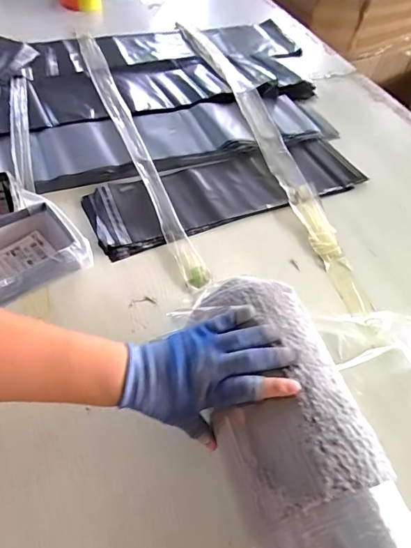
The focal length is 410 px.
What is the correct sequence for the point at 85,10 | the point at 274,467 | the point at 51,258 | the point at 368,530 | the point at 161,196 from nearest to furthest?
the point at 368,530 < the point at 274,467 < the point at 51,258 < the point at 161,196 < the point at 85,10

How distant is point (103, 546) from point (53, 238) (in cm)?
42.5

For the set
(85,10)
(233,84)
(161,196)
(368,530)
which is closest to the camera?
(368,530)

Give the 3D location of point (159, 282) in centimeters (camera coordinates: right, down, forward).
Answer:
(-7.0, 1.3, 63.4)

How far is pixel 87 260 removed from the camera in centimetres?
58.1

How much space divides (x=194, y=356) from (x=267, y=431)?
3.80 inches

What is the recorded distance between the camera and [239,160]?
80.8 cm

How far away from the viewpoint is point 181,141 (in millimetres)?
810

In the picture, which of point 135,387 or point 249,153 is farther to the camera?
point 249,153

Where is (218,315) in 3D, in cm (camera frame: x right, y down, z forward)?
(1.4, 4.4, 43.7)

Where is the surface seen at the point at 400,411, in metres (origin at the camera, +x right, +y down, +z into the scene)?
(0.252, 0.177, 0.535)

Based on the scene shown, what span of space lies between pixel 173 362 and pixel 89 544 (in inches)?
8.30

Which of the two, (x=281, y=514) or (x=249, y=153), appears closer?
(x=281, y=514)

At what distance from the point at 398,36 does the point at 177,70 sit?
109.5cm

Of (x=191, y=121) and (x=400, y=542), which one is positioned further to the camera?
(x=191, y=121)

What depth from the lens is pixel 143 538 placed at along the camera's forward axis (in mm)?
431

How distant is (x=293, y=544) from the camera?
1.115ft

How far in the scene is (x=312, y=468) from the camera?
1.164 ft

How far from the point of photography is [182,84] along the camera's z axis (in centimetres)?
93.5

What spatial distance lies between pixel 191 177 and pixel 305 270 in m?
0.282

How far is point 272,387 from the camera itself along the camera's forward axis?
0.390 meters

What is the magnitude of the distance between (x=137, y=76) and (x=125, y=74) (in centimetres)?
3.1

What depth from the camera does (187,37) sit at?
1.106m
